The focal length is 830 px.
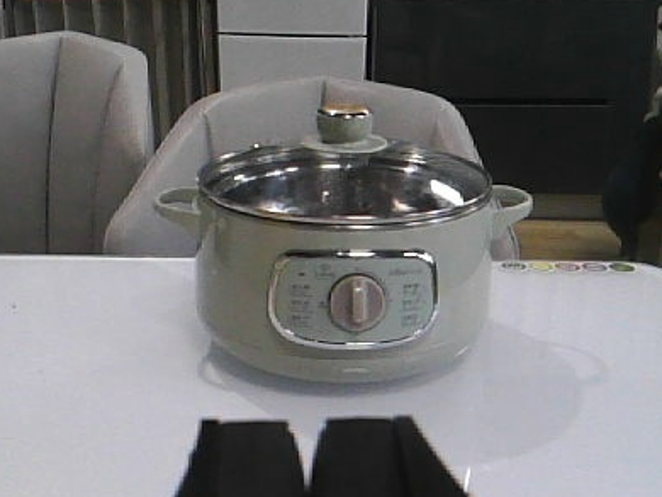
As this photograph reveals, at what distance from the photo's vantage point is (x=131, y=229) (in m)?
0.962

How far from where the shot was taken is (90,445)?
0.562m

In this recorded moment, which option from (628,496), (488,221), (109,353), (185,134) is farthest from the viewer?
(185,134)

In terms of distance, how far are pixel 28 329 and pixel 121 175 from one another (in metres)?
0.710

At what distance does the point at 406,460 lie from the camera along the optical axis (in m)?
0.108

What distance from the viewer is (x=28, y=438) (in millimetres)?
566

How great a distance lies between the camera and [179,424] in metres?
0.588

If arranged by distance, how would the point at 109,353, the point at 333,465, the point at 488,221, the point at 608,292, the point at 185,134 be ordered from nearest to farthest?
the point at 333,465 < the point at 488,221 < the point at 109,353 < the point at 608,292 < the point at 185,134

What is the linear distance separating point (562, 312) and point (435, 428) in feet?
0.831

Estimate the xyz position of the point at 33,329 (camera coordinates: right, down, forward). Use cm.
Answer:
(-26.2, 7.2, 72.6)

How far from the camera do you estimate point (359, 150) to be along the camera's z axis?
2.145ft

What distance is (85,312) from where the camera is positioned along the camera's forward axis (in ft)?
2.503

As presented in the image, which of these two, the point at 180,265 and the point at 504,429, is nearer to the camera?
the point at 504,429

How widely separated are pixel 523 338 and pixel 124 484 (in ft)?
1.224

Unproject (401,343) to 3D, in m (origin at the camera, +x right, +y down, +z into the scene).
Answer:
(0.050, 0.068, 0.598)

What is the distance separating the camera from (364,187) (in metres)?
0.623

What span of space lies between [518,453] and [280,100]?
0.625 meters

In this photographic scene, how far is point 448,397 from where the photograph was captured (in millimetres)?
633

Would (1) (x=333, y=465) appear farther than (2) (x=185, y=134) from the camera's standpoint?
No

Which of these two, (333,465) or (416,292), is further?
(416,292)

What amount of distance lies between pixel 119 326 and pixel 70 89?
2.933ft

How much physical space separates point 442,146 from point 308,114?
0.180 m

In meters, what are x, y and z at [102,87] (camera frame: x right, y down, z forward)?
(-0.403, -0.284, 1.466)
